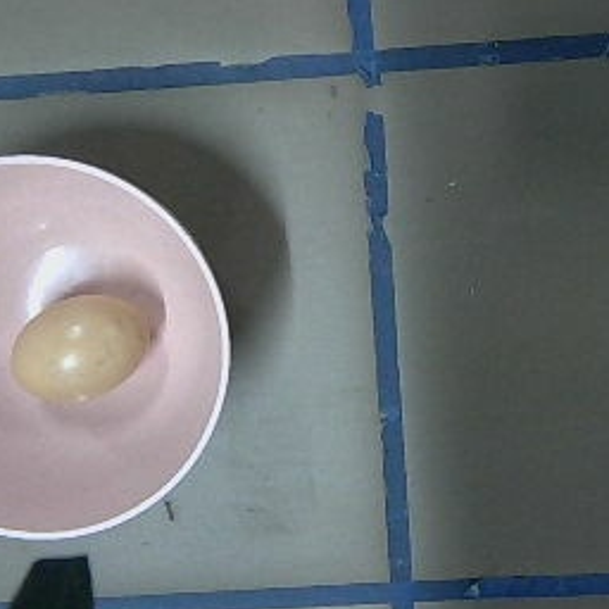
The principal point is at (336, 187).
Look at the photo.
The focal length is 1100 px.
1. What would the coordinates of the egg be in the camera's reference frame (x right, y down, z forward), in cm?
(-10.3, 6.4, 44.9)
